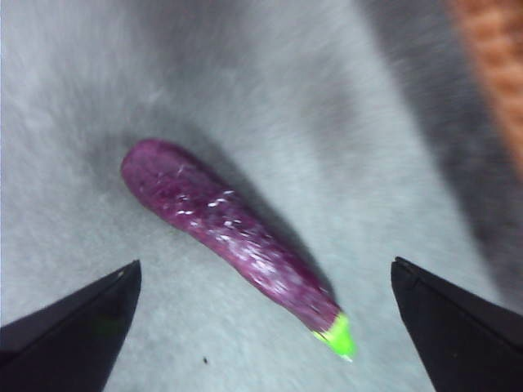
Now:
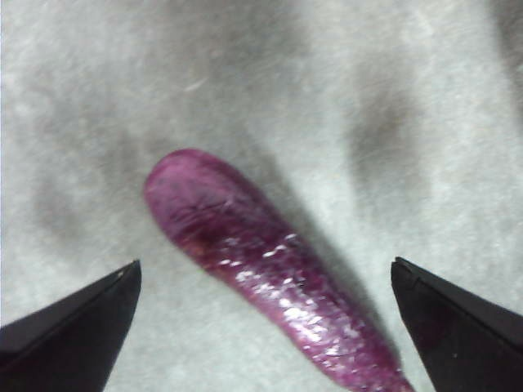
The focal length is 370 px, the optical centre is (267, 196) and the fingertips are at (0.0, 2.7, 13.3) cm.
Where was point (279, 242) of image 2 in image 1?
[220, 196]
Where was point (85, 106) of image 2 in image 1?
[76, 118]
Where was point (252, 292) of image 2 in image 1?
[203, 233]
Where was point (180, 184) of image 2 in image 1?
[145, 160]
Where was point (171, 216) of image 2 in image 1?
[140, 183]
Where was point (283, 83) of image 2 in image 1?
[221, 89]
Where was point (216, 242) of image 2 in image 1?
[174, 198]
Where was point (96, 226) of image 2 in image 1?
[89, 205]
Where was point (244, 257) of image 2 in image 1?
[194, 207]
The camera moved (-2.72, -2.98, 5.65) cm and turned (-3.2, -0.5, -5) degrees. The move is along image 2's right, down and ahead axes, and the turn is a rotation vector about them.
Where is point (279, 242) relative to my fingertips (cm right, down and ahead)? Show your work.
Match in image 1: (220, 196)
Lens distortion: small
Without the rotation = (220, 196) rotated by (3.2, 0.5, 5) degrees = (224, 171)
Parallax in y = 171 - 242 = -71 px
Pixels from centre = 171 - 196 = -25 px
Depth = (focal length * move down - pixels from centre * move ahead) / parallax = (370 * (-2.98) - (-25) * 5.65) / (-71) = (-1102.6 - (-141.25)) / (-71) = -961.35 / (-71) = 13.5 cm
Right of the camera = (x - centre x) * depth / focal length = (279 - 267) * 13.5 / 370 = 0.4 cm
Down from the camera = (y - centre y) * depth / focal length = (242 - 196) * 13.5 / 370 = 1.7 cm
Offset = (right, down, depth) - fingertips = (0.4, 1.7, 13.5) - (0.0, 2.7, 13.3) = (0.4, -1.0, 0.2) cm
If I closed now, would that point be between the fingertips? maybe
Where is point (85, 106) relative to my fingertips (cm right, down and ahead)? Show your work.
Match in image 1: (76, 118)
Lens distortion: small
Without the rotation = (76, 118) rotated by (3.2, 0.5, 5) degrees = (86, 80)
Parallax in y = 80 - 106 = -26 px
Pixels from centre = 80 - 196 = -116 px
Depth = (focal length * move down - pixels from centre * move ahead) / parallax = (370 * (-2.98) - (-116) * 5.65) / (-26) = (-1102.6 - (-655.4)) / (-26) = -447.2 / (-26) = 17.2 cm
Right of the camera = (x - centre x) * depth / focal length = (85 - 267) * 17.2 / 370 = -8.5 cm
Down from the camera = (y - centre y) * depth / focal length = (106 - 196) * 17.2 / 370 = -4.2 cm
Offset = (right, down, depth) - fingertips = (-8.5, -4.2, 17.2) - (0.0, 2.7, 13.3) = (-8.5, -6.9, 3.9) cm
If I closed now, would that point be between the fingertips? no
